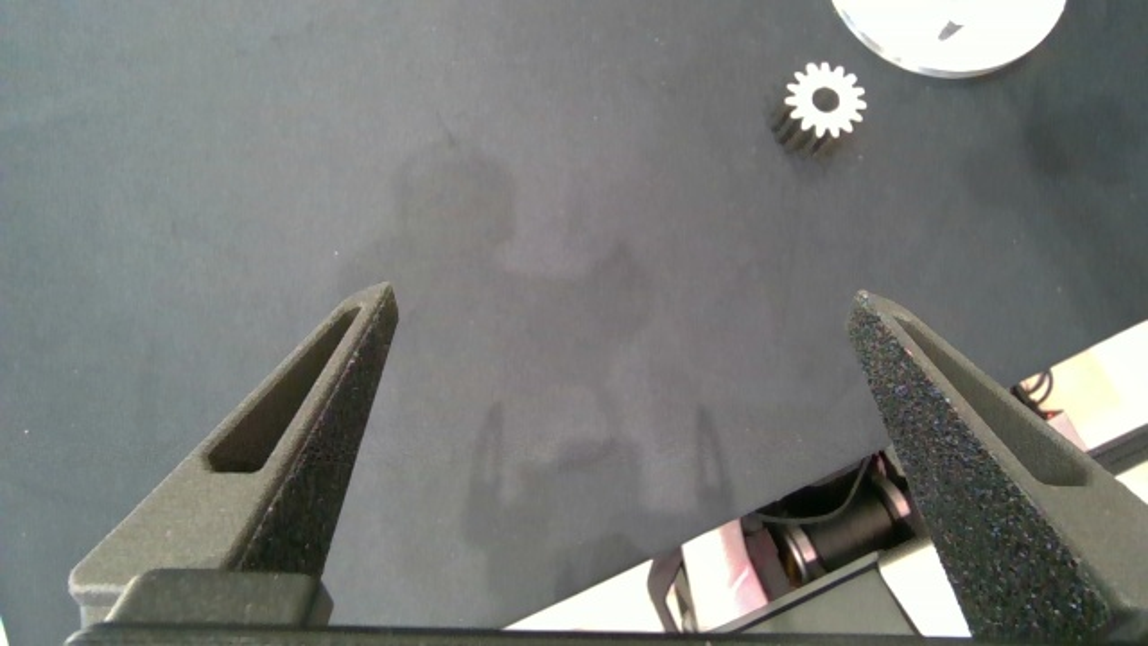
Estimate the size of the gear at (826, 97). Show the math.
Physical size: about 4.5 cm
Edges: (806, 147), (839, 66)
Size in the image = sqrt((839 - 806)^2 + (147 - 66)^2) = 87 px
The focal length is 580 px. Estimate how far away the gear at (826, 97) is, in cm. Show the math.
Depth = focal length * physical size / size in the image = 580 * 4.5 / 87 = 30.0 cm
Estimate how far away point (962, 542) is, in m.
0.09
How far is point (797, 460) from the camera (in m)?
0.30
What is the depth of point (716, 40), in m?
0.34
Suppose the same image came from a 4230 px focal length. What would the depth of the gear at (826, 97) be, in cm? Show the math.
Depth = focal length * physical size / size in the image = 4230 * 4.5 / 87 = 218.8 cm
